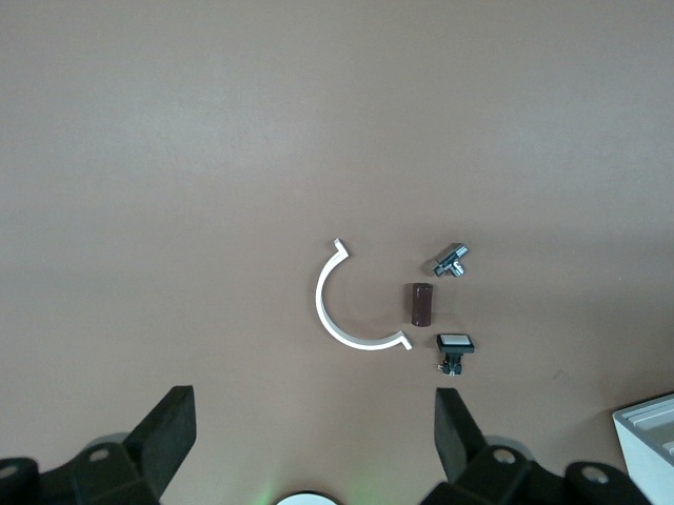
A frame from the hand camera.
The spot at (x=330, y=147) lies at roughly 59 cm from the camera.
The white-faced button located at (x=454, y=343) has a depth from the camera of 61 cm.
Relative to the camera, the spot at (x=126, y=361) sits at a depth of 66 cm.
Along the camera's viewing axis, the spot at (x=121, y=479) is 10 cm out.
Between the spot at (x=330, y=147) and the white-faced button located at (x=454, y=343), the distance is 34 cm.
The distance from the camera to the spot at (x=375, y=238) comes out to 61 cm.
